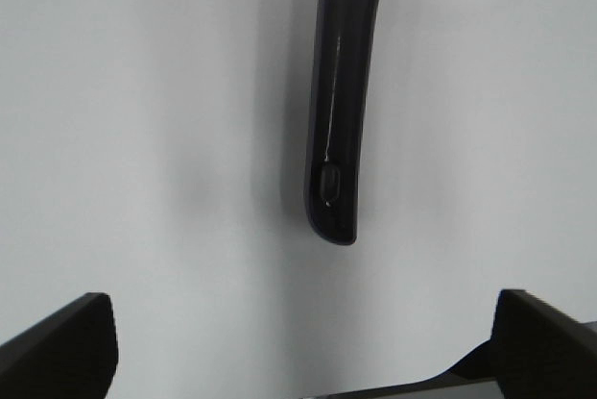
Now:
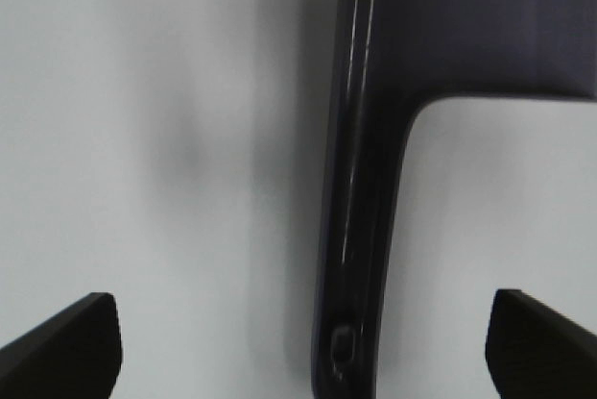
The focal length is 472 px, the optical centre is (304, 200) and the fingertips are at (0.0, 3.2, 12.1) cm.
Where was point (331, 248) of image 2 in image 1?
[320, 106]
